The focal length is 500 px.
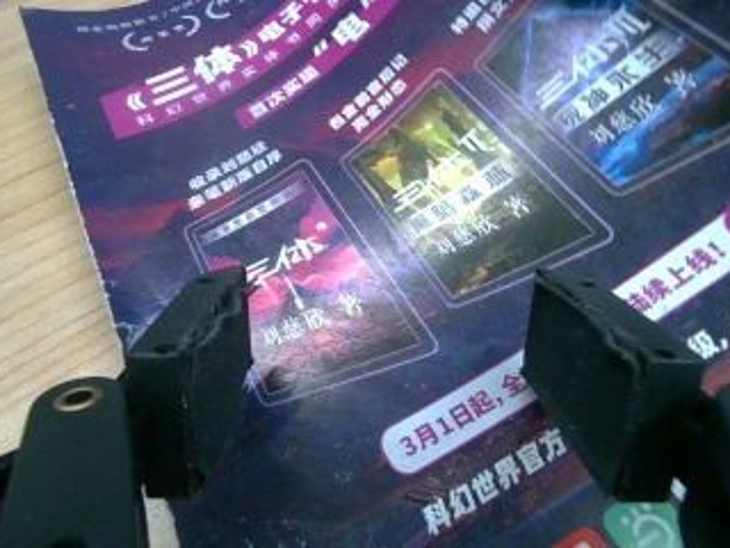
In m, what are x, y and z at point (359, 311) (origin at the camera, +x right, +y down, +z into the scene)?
(-0.002, 0.009, 0.119)

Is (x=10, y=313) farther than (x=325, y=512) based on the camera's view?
Yes

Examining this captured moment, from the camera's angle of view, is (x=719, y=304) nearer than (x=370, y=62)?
Yes

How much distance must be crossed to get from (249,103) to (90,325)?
0.09m

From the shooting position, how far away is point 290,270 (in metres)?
0.13

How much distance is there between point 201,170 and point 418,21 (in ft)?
0.28

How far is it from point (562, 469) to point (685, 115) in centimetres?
10.3

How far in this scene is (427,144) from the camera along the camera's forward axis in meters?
0.14

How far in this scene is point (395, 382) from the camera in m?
0.10

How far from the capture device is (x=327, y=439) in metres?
0.09

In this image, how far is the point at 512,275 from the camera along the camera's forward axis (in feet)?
0.36

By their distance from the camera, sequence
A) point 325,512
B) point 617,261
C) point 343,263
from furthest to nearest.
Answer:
point 343,263
point 617,261
point 325,512

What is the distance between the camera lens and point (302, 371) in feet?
0.35

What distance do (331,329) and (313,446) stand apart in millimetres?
32

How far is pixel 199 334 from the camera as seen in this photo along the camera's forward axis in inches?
2.86

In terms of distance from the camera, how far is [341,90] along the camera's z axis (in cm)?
16.0

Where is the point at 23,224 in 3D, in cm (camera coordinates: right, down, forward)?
(-10.5, -1.5, 14.7)
